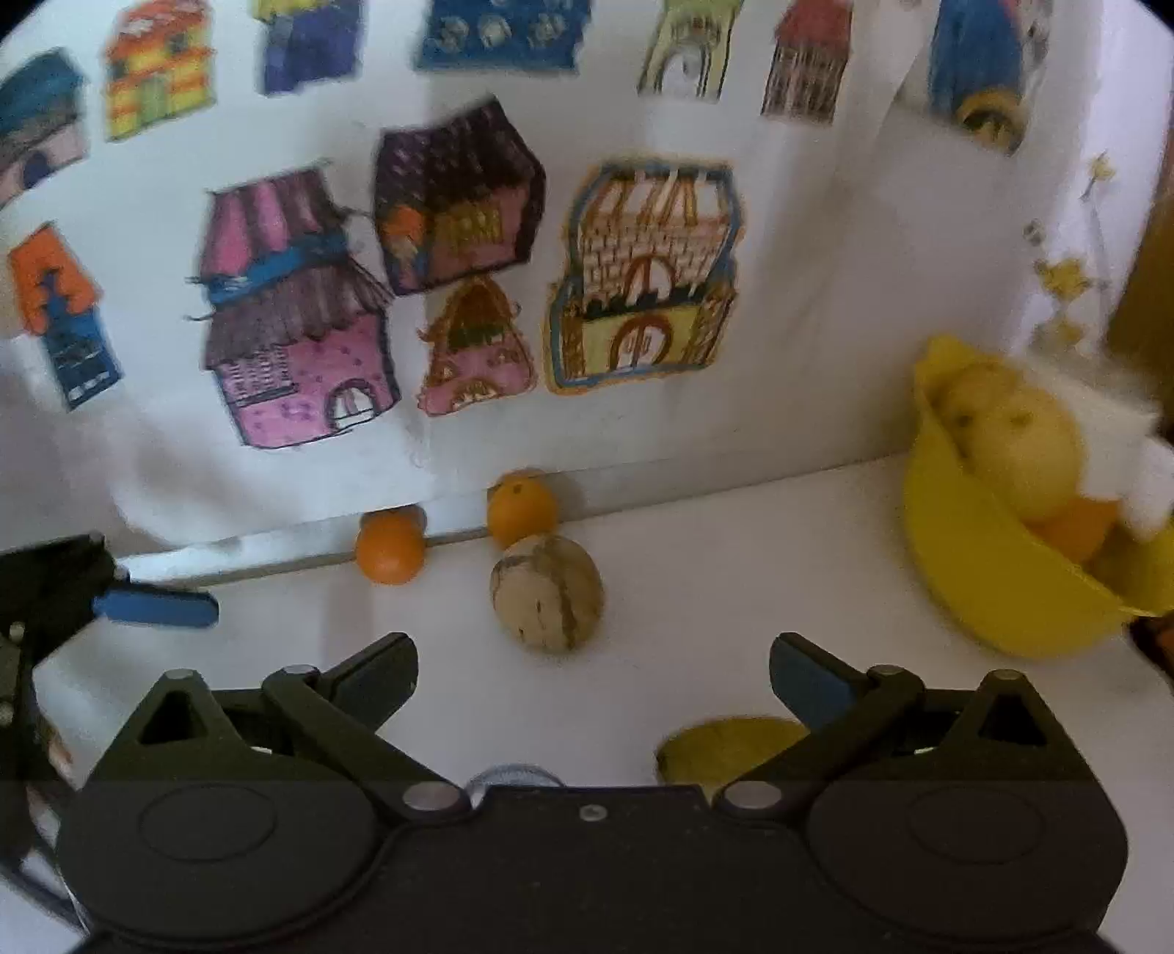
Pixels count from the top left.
**Question:** Say someone nudges the glossy yellow plastic bowl at (1004, 584) straight toward the middle of the picture. Would it slide right or left?
**Answer:** left

**Question:** To tow the glossy yellow plastic bowl at (1004, 584) toward the nearer side edge of the picture, do you pull it right?
**Answer:** yes

